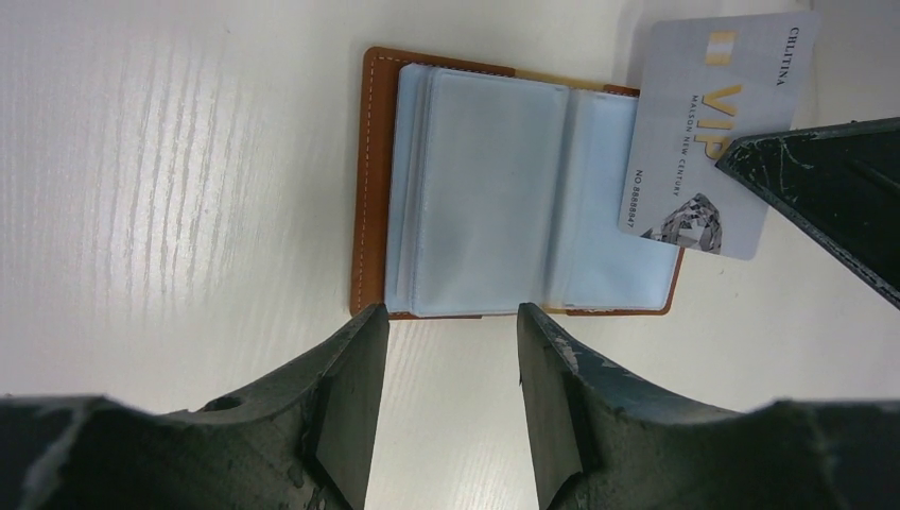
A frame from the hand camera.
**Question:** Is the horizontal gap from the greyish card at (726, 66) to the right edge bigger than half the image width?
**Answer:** No.

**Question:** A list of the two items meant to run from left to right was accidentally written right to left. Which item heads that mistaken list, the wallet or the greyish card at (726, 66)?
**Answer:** The greyish card.

